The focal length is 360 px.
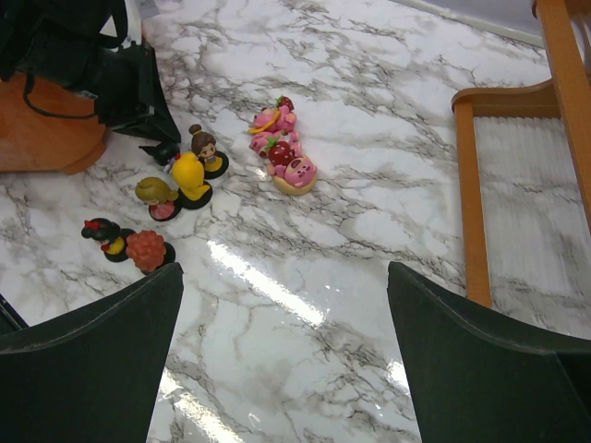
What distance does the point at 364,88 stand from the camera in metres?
0.522

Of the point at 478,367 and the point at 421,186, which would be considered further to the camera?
the point at 421,186

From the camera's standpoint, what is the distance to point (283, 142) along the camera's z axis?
43.0 centimetres

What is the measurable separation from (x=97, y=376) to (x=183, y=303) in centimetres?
34.1

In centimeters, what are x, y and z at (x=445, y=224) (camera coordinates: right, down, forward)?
(16.9, 0.1, 41.3)

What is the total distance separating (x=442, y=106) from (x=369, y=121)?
0.101 m

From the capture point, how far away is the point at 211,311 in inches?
15.93

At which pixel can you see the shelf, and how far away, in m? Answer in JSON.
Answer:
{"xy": [473, 185], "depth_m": 0.403}

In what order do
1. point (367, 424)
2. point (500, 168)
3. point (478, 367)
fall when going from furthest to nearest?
point (500, 168)
point (367, 424)
point (478, 367)

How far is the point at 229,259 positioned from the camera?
0.430 meters

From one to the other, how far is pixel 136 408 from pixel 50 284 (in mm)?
429

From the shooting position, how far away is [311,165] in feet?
1.432

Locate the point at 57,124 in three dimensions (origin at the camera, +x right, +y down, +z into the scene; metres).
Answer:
(-0.297, -0.123, 0.443)

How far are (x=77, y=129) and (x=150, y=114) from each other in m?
0.127

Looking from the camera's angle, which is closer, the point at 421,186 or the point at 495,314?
the point at 495,314

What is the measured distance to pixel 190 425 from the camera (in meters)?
0.356

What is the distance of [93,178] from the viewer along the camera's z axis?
51.3cm

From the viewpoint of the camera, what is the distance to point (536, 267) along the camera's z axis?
0.378 metres
